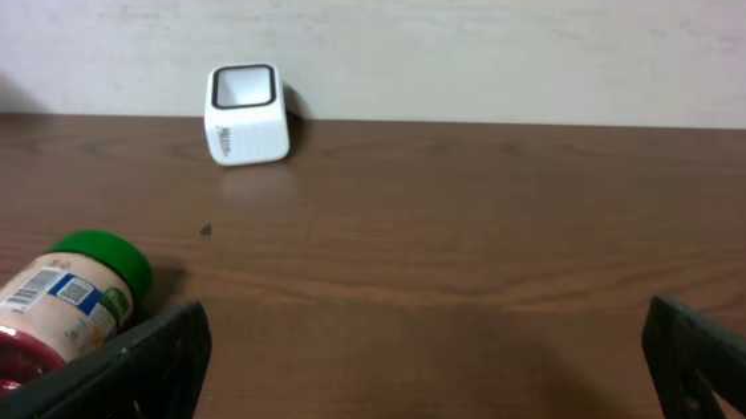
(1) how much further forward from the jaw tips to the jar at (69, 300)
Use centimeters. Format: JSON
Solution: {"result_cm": 11.7}
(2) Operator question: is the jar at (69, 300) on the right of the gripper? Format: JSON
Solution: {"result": false}
